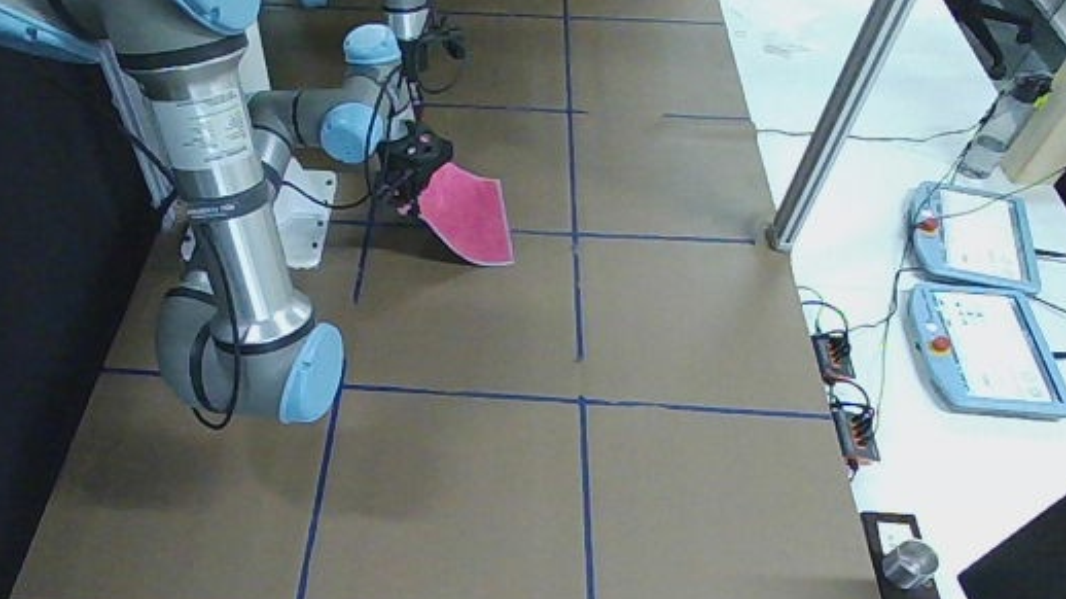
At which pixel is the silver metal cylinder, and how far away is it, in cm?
(910, 562), 108.3 cm
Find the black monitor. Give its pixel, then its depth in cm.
(1038, 591), 88.1 cm
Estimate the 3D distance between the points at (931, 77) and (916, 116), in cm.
20.2
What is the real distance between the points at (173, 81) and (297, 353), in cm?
29.2
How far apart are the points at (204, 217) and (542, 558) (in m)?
0.64
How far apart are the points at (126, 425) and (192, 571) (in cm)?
28.9
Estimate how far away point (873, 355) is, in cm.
142.2
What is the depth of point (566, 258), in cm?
141.8
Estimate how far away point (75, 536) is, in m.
1.10
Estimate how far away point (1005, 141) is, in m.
1.70
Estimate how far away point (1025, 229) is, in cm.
159.9
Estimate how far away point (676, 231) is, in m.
1.47
